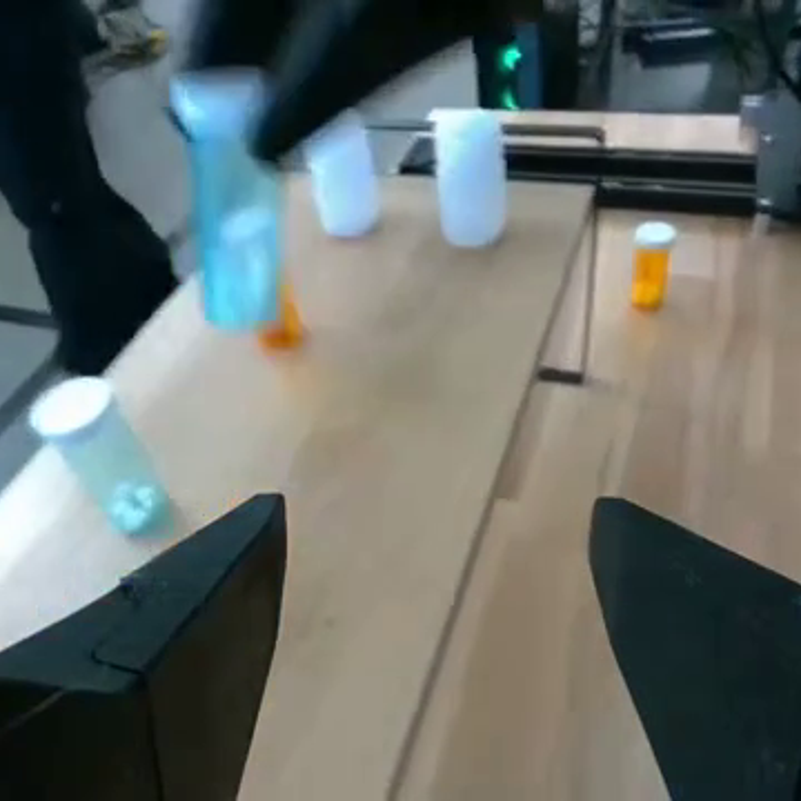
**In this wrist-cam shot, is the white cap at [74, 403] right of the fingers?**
no

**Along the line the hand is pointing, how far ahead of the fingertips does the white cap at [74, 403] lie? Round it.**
approximately 0.13 m

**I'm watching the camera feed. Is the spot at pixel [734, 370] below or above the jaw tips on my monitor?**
above

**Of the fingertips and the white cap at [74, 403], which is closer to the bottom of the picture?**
the fingertips

